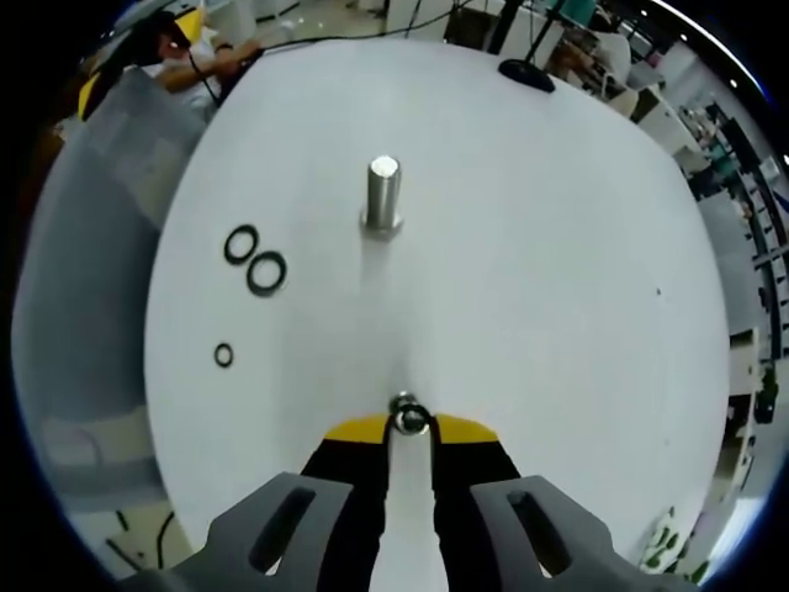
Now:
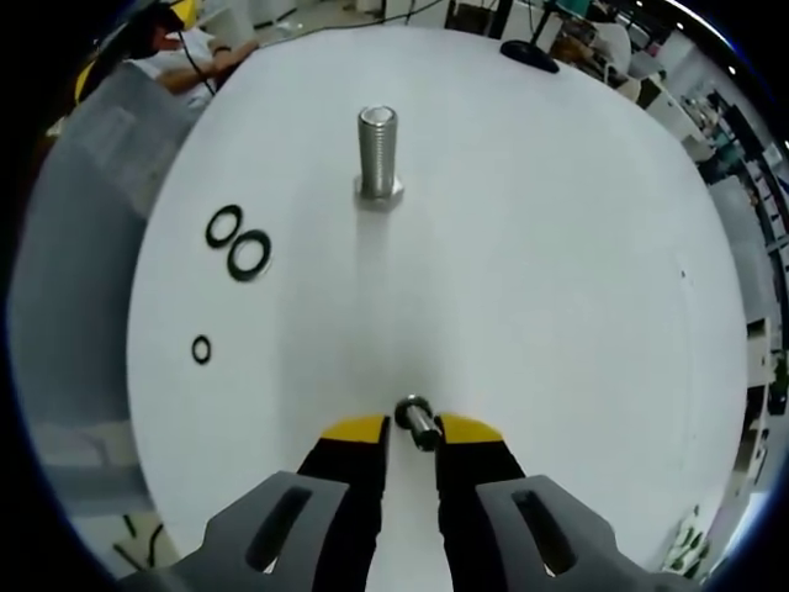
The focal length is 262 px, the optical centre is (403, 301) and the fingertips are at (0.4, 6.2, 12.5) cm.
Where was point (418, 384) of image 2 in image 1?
[414, 387]
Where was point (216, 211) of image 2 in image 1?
[232, 229]
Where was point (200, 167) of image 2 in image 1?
[211, 180]
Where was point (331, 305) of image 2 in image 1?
[339, 320]
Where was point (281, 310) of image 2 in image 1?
[296, 323]
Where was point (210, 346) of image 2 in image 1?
[232, 352]
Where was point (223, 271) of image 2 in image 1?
[242, 287]
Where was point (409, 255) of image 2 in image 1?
[408, 276]
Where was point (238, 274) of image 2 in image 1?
[257, 290]
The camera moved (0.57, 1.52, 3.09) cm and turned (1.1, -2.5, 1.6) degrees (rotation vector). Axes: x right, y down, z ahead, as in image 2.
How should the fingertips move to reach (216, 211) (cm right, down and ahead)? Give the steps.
Same point in image 1: (232, 229)
Lens distortion: too large to triangulate
Depth ~ 15.1 cm
Right of the camera ~ -14.0 cm
Down from the camera ~ -6.8 cm
Offset = (right, down, depth) - fingertips = (-14.0, -6.8, 15.1) - (0.4, 6.2, 12.5) = (-14.4, -13.0, 2.6) cm
Would closing now pinch that exact spot? no
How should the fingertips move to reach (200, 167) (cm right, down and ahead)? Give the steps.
Same point in image 1: (211, 180)
Lens distortion: too large to triangulate
Depth ~ 16.2 cm
Right of the camera ~ -18.7 cm
Down from the camera ~ -12.4 cm
Offset = (right, down, depth) - fingertips = (-18.7, -12.4, 16.2) - (0.4, 6.2, 12.5) = (-19.1, -18.6, 3.7) cm
Would closing now pinch that exact spot? no
